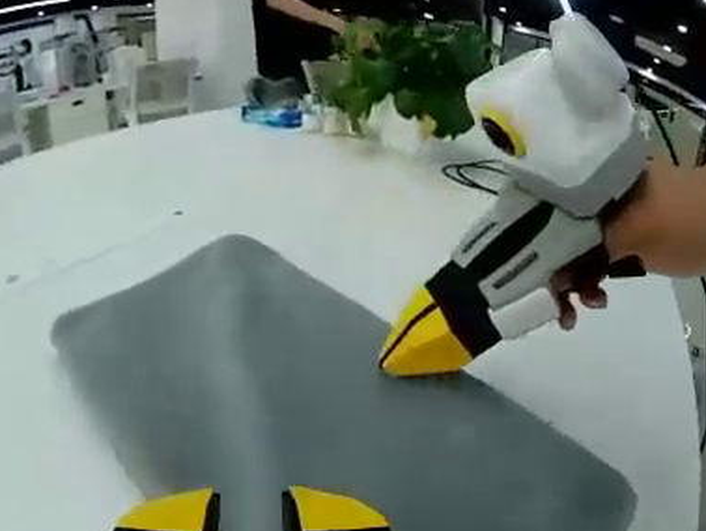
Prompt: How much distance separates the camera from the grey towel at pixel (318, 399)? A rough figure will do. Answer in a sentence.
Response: The grey towel at pixel (318, 399) is at a depth of 23 cm.

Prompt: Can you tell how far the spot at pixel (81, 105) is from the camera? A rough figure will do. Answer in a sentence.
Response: Seen from the camera, the spot at pixel (81, 105) lies at a depth of 206 cm.

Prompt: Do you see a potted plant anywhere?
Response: Yes

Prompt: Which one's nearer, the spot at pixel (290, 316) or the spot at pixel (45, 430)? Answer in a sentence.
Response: Depth-wise, of the spot at pixel (290, 316) and the spot at pixel (45, 430), the nearer is the spot at pixel (45, 430).

